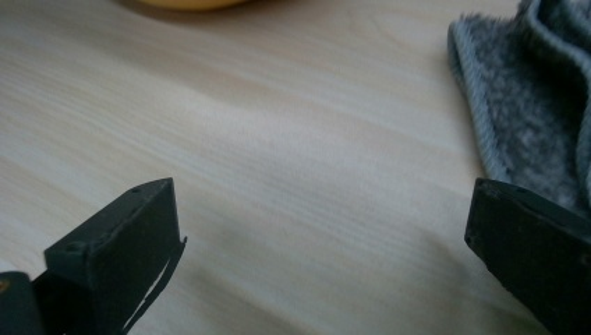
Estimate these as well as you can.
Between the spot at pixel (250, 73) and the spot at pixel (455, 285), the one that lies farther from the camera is the spot at pixel (250, 73).
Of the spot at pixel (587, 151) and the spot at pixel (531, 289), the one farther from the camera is the spot at pixel (587, 151).
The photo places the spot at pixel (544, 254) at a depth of 6.3cm.
